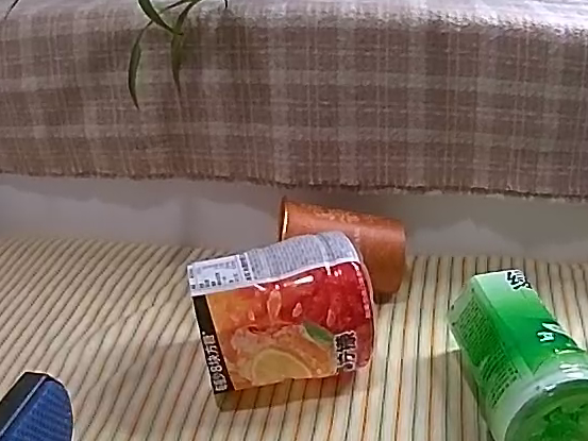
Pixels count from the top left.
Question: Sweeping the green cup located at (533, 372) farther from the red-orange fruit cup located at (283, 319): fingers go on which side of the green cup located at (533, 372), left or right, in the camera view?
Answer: left

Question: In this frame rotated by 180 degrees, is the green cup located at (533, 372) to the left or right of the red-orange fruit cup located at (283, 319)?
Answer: left

